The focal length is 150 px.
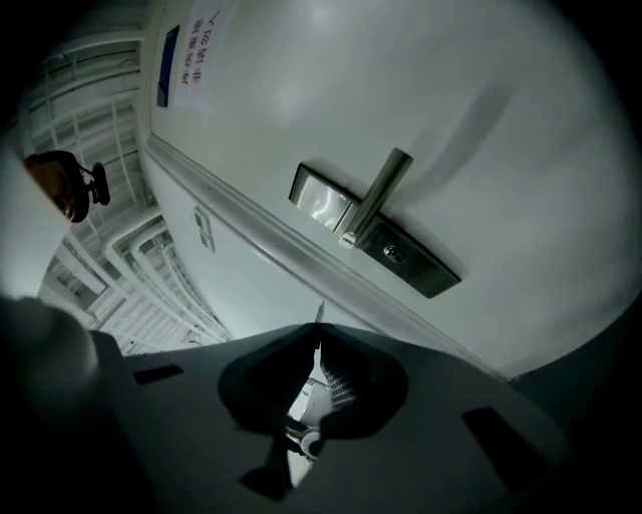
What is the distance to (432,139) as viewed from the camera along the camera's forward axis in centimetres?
12.4

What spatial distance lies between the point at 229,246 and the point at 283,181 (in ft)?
1.20

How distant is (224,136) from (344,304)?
461mm

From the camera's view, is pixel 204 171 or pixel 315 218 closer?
pixel 315 218

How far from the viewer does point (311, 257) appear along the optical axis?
0.32 m

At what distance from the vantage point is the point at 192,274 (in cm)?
135.6

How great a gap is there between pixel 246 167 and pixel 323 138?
0.18m

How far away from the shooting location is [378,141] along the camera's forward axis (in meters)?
0.15

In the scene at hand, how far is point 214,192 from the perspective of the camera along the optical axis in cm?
33.9

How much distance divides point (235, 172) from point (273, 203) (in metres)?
0.12

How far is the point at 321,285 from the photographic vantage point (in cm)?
34.0

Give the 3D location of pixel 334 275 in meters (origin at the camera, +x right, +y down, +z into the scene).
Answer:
(0.029, 0.046, 0.321)

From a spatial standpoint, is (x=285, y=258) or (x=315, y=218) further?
(x=285, y=258)

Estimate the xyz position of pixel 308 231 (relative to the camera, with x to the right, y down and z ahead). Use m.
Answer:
(-0.025, -0.045, 0.296)

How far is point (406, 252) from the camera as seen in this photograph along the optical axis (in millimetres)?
216

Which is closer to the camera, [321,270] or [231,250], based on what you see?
[321,270]

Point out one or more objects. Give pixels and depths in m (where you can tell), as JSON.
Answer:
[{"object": "lock plate", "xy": [412, 264], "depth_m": 0.223}, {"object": "handle", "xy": [380, 190], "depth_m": 0.133}, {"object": "sign", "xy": [169, 49]}, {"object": "key", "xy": [319, 317]}]

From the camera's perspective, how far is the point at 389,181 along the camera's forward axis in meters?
0.12
